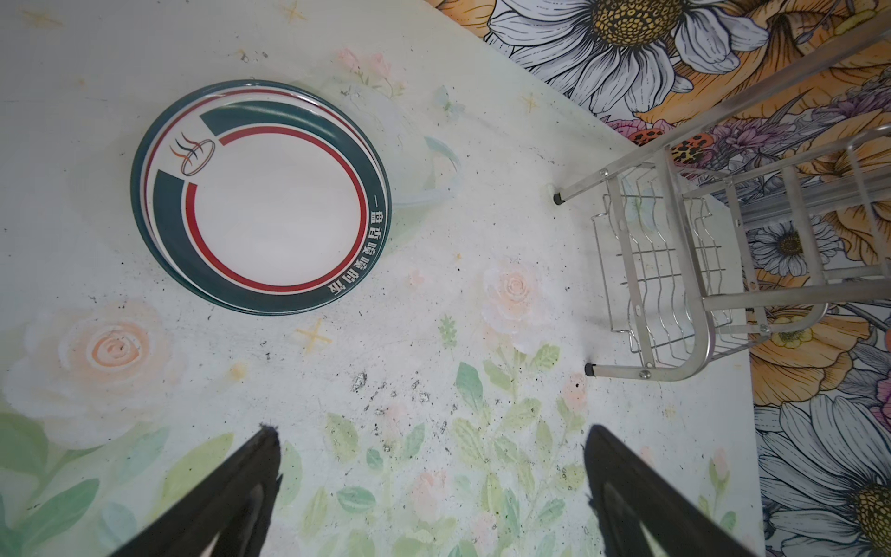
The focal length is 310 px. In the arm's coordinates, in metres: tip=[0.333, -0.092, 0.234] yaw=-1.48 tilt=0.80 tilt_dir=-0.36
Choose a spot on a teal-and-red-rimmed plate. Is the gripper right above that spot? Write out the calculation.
Teal-and-red-rimmed plate: at (261, 190)
Going straight down, the gripper lands at: (333, 383)
Offset right in the image ≈ -0.076 m
Offset up in the image ≈ 0.163 m
Image right, in the arm's axes = (cos(yaw), sin(yaw)) = (cos(-1.48), sin(-1.48)) = (0.091, -0.996)
Image up, in the arm's axes = (-sin(yaw), cos(yaw)) = (0.996, 0.091)
Move = offset right · image right + offset up · image up = -0.076 · (0.091, -0.996) + 0.163 · (0.996, 0.091) = (0.155, 0.091) m
Target = tip + move = (0.333, -0.092) + (0.155, 0.091) = (0.488, -0.001) m
Distance to move = √(0.155² + 0.091²) = 0.180 m
Lined up (within 0.02 m)? 0.180 ≥ 0.02, so no
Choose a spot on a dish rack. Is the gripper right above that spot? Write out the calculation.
Dish rack: at (694, 312)
Going straight down, the gripper lands at: (333, 383)
Offset right in the image ≈ 0.317 m
Offset up in the image ≈ 0.058 m
Image right, in the arm's axes = (cos(yaw), sin(yaw)) = (cos(-1.48), sin(-1.48)) = (0.091, -0.996)
Image up, in the arm's axes = (-sin(yaw), cos(yaw)) = (0.996, 0.091)
Move = offset right · image right + offset up · image up = 0.317 · (0.091, -0.996) + 0.058 · (0.996, 0.091) = (0.087, -0.310) m
Target = tip + move = (0.333, -0.092) + (0.087, -0.310) = (0.420, -0.402) m
Distance to move = √(0.087² + (-0.310)²) = 0.322 m
Lined up (within 0.02 m)? 0.322 ≥ 0.02, so no
